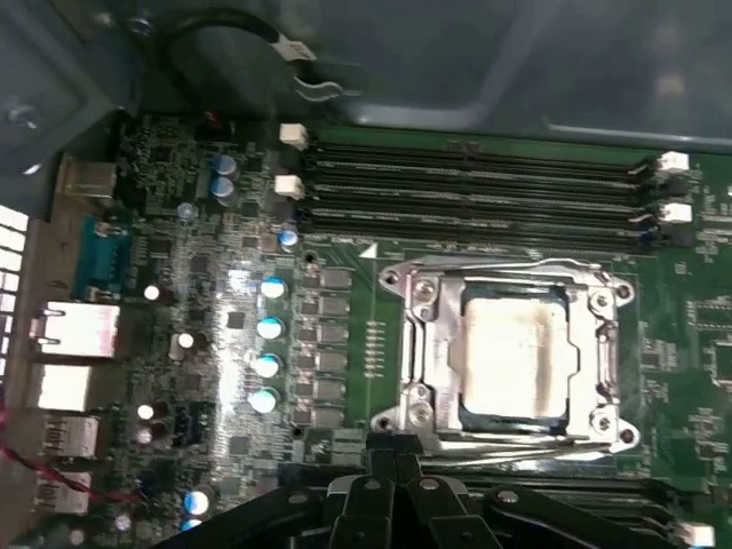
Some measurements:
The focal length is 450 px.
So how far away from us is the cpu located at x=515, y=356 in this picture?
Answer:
~0.172m.
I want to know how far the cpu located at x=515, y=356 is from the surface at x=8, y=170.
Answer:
~0.175m.
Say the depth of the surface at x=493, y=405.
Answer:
~0.169m.
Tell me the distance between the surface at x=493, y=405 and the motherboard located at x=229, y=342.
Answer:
~0.104m.
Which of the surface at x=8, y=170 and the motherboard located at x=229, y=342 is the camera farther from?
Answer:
The motherboard located at x=229, y=342.
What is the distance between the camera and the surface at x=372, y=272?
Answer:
~0.183m.
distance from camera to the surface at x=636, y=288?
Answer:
~0.187m.
